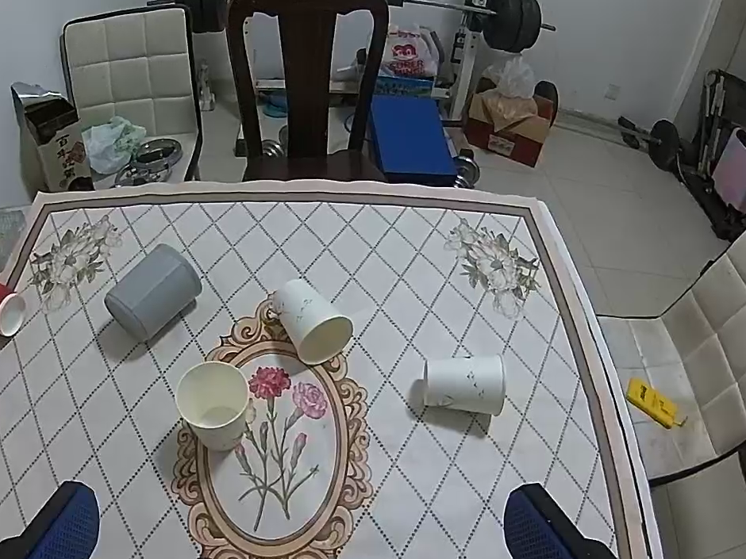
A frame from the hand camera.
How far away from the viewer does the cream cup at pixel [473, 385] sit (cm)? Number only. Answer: 50.9
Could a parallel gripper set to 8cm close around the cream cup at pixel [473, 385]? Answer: yep
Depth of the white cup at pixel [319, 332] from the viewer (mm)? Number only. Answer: 548
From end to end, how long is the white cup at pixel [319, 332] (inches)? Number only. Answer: 4.1
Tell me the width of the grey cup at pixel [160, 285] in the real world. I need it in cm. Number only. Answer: 11.2
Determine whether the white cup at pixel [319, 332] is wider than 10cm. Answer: nope
